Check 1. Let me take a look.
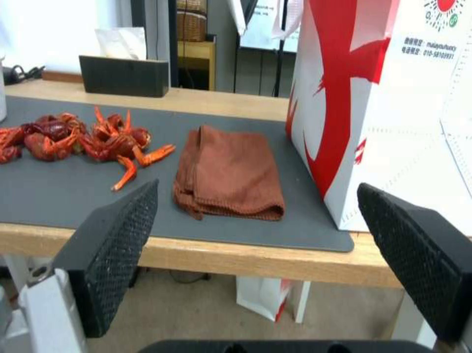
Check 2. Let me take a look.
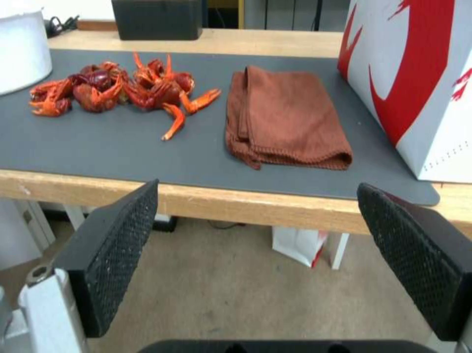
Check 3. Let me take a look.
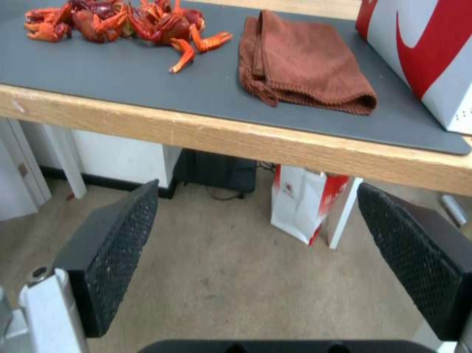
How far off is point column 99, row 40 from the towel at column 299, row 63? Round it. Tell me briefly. roughly 26 cm
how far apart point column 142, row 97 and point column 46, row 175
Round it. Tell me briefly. I get 135 cm.
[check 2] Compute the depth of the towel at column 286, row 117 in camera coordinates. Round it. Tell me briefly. Looks like 31 cm.
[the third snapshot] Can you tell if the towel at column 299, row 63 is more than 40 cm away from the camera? Nope
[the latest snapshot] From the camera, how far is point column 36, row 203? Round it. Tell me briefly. The depth is 110 cm.
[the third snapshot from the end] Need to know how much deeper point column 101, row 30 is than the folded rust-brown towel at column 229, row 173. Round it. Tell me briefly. By about 33 cm.
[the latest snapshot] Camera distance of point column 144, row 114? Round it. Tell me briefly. Approximately 21 cm.
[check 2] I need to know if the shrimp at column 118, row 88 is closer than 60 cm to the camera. Yep
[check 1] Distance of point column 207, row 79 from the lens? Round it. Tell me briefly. That's 242 cm.
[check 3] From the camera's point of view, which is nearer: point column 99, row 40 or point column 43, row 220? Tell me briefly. Going with point column 99, row 40.
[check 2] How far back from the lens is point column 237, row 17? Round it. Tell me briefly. That's 226 cm.
